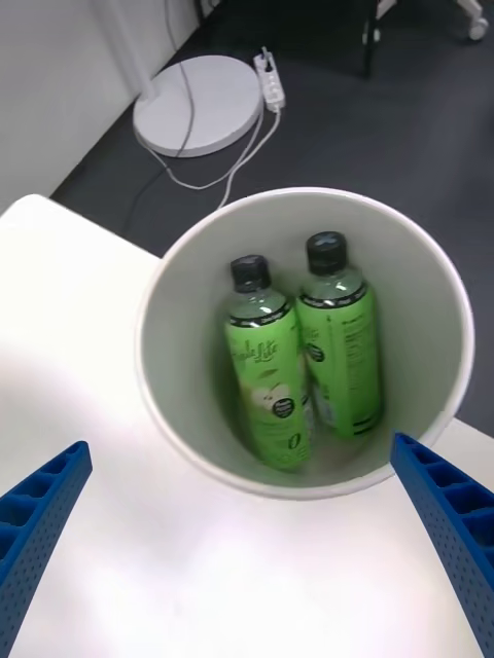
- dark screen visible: no
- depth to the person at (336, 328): not in view
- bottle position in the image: (268, 372)
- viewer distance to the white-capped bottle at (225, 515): can't see any white-capped bottle
